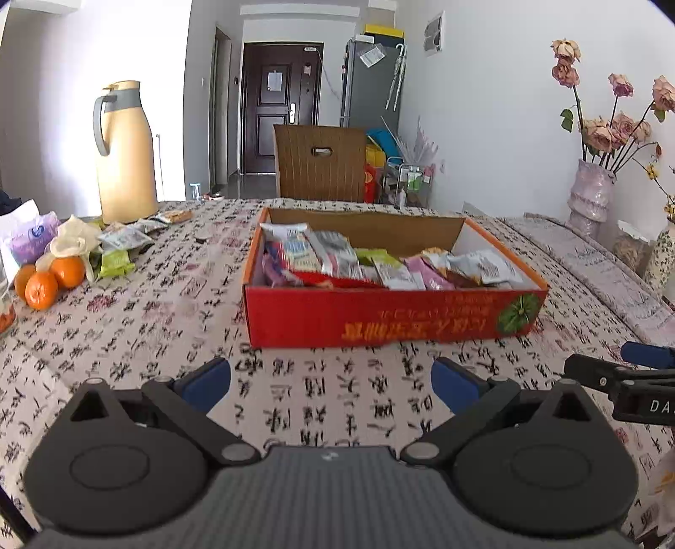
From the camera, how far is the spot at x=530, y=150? About 102.0cm from the camera.
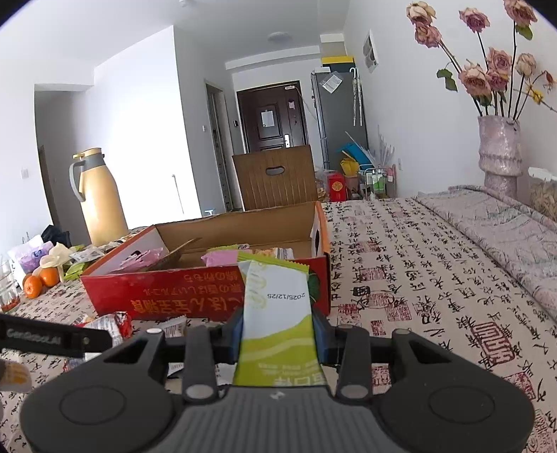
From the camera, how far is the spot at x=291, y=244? About 46.2cm from the camera.
